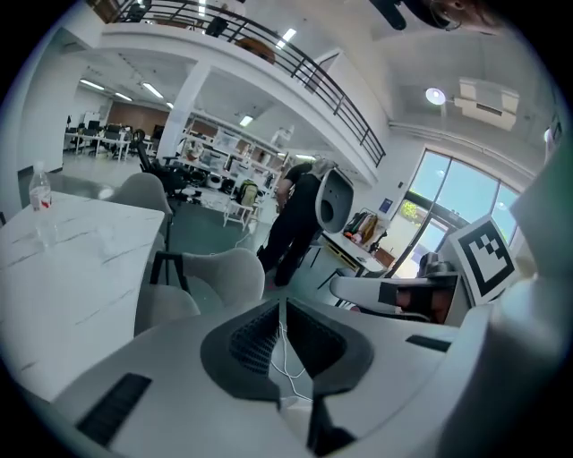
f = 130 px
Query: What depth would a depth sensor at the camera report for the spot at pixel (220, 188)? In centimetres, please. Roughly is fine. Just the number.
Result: 249
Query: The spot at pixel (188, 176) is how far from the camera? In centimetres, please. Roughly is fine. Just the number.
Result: 205
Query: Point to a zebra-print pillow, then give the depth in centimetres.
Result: Not in the image.
